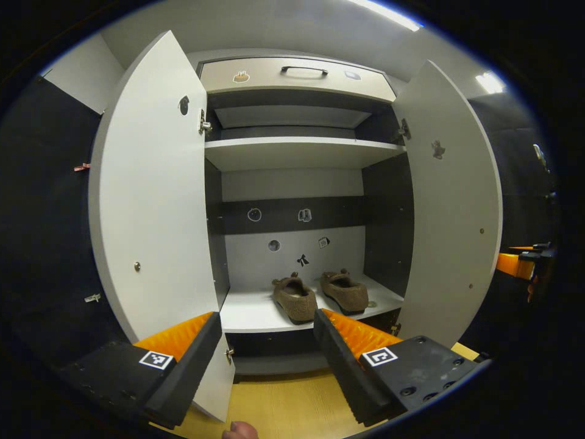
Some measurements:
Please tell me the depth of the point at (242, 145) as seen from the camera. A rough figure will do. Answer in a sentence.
It's 37cm away.
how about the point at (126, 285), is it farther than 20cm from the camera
No.
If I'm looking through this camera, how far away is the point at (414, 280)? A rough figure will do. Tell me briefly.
Roughly 38cm from the viewpoint.
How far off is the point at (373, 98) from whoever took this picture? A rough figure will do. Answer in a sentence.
Its depth is about 41cm.
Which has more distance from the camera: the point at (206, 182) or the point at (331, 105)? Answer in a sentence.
The point at (331, 105) is farther.
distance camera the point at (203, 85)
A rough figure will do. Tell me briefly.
Depth: 33cm.
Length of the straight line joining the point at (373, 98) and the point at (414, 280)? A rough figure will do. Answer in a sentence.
They're about 54cm apart.
